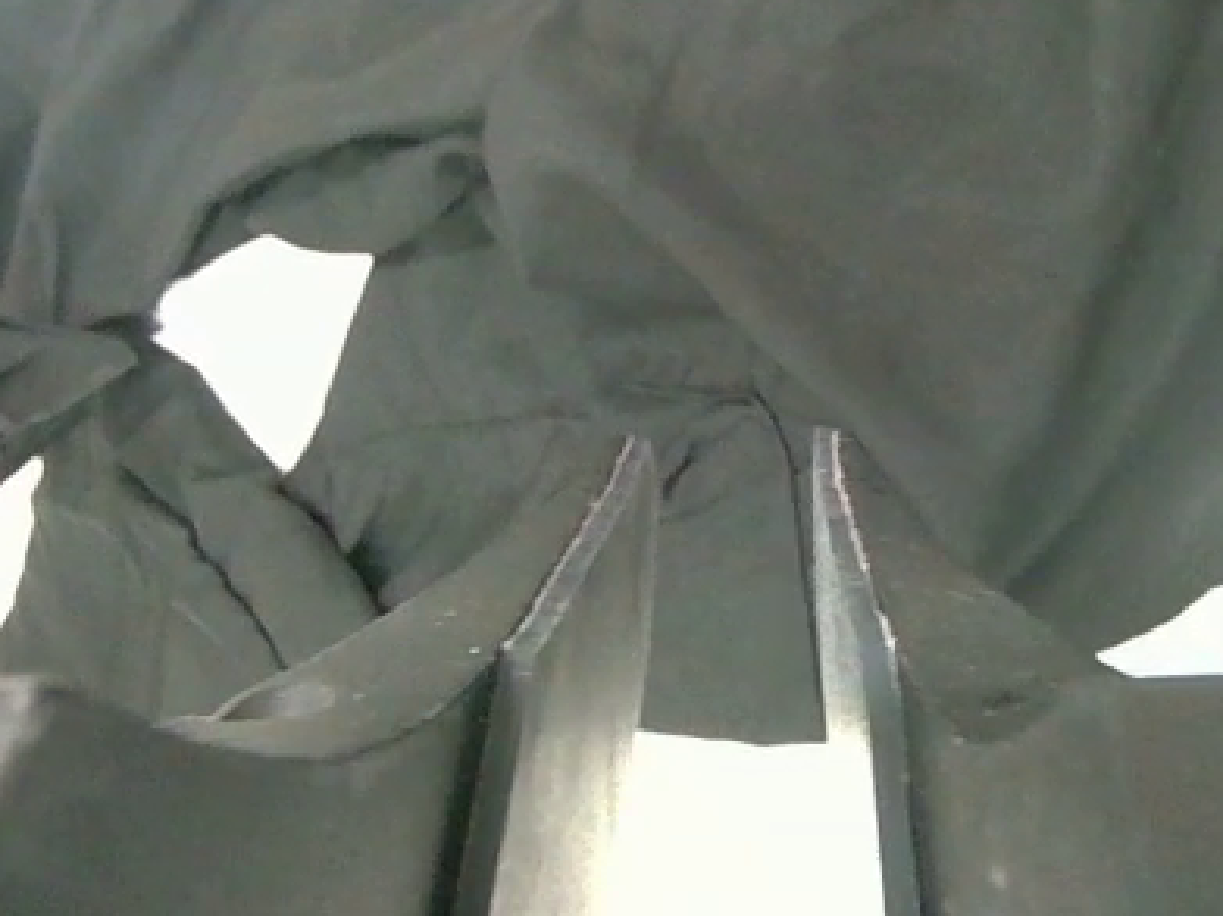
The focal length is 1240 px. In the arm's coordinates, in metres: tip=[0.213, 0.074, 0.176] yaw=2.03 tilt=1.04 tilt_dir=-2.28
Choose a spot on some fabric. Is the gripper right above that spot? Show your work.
Fabric: at (1021, 7)
Going straight down, the gripper lands at: (1122, 409)
Error right in the picture ≈ -0.022 m
Error up in the picture ≈ 0.092 m
Picture right, in the arm's axes = (cos(yaw), sin(yaw)) = (cos(2.03), sin(2.03)) = (-0.443, 0.896)
Picture up, in the arm's axes = (-sin(yaw), cos(yaw)) = (-0.896, -0.443)
Move = error right · picture right + error up · picture up = -0.022 · (-0.443, 0.896) + 0.092 · (-0.896, -0.443) = (-0.073, -0.060) m
New position = tip + move = (0.213, 0.074) + (-0.073, -0.060) = (0.140, 0.014) m
Length of the move = √((-0.073)² + (-0.060)²) = 0.094 m
Lined up (within 0.02 m)? 0.094 ≥ 0.02, so no
